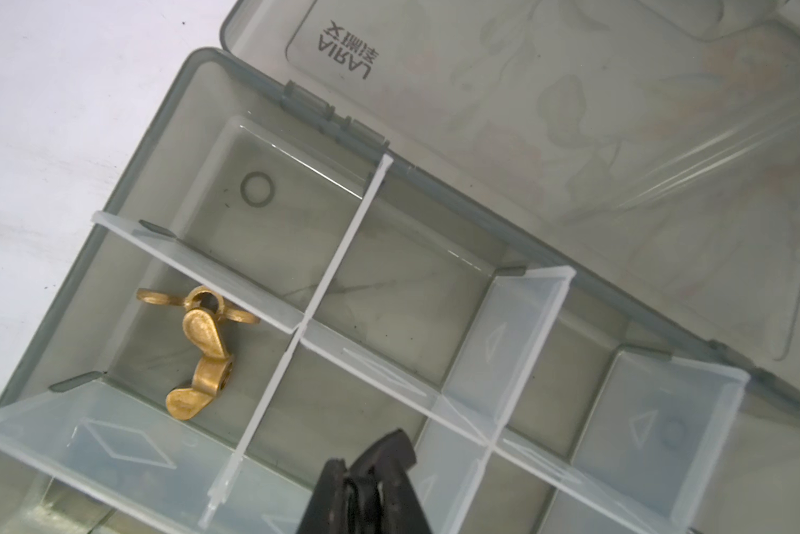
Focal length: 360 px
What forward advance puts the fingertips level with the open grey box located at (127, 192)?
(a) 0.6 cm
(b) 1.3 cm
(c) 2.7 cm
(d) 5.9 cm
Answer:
(d) 5.9 cm
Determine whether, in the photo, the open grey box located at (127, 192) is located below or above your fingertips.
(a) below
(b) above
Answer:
(b) above
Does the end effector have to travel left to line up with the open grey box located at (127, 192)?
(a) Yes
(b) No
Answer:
(a) Yes
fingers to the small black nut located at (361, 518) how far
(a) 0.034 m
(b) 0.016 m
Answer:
(b) 0.016 m
